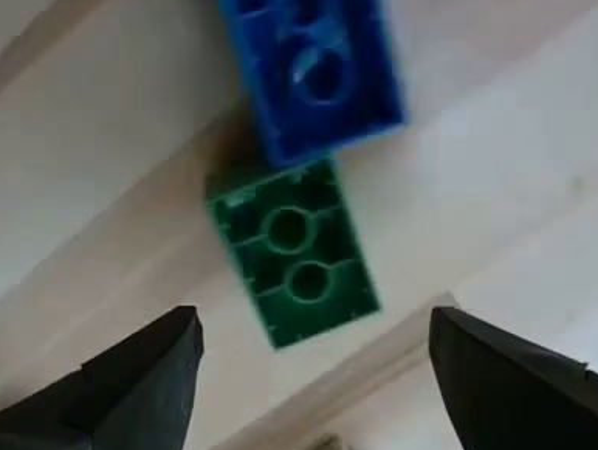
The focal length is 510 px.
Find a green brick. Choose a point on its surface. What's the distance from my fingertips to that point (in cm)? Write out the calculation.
Where the fingertips would meet: at (324, 330), depth ≈ 10.9 cm
Green brick: at (292, 256), depth ≈ 12.5 cm
Ahead = object depth - fingertip depth = 12.5 - 10.9 = 1.6 cm
Right of the fingertips ≈ -0.6 cm
Down from the fingertips ≈ -1.5 cm
Total distance = √(ahead² + right² + down²) = √(1.6² + (-0.6)² + (-1.5)²) = 2.3 cm
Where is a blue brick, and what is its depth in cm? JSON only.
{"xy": [305, 55], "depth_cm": 10.4}
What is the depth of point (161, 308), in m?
0.15
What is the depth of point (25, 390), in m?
0.16
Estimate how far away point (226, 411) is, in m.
0.17
